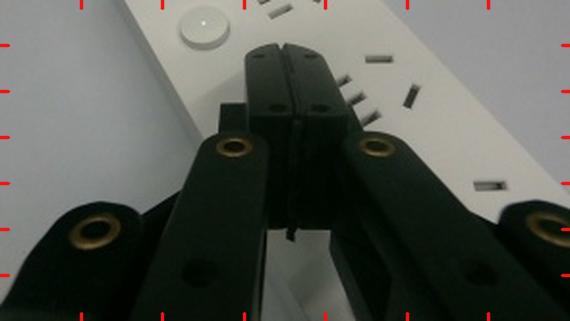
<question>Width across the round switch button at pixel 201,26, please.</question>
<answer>Side to side, the width of the round switch button at pixel 201,26 is about 14 millimeters.</answer>
